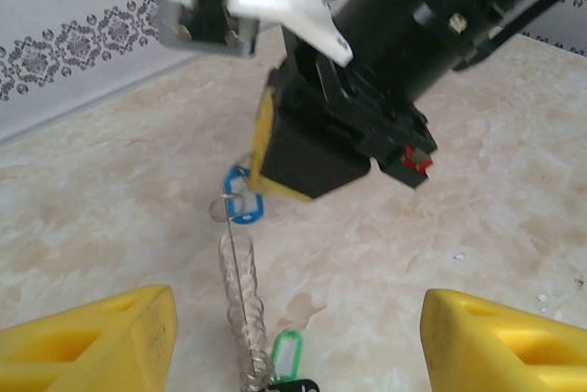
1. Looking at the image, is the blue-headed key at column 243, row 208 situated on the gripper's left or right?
That's left.
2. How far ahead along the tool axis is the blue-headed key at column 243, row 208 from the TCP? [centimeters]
Estimated 14.5 cm.
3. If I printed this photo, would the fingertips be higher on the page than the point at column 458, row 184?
No.
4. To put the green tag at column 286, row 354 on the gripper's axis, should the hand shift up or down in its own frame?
To aim directly at the green tag at column 286, row 354, the end effector must shift, in its own frame, down.
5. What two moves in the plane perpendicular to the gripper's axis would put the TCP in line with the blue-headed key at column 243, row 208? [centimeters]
It's 3.3 cm to the left and 6.8 cm down in the gripper's frame.
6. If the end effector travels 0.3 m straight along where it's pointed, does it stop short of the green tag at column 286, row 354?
No
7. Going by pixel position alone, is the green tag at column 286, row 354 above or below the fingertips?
In the photo, the green tag at column 286, row 354 is below the fingertips.
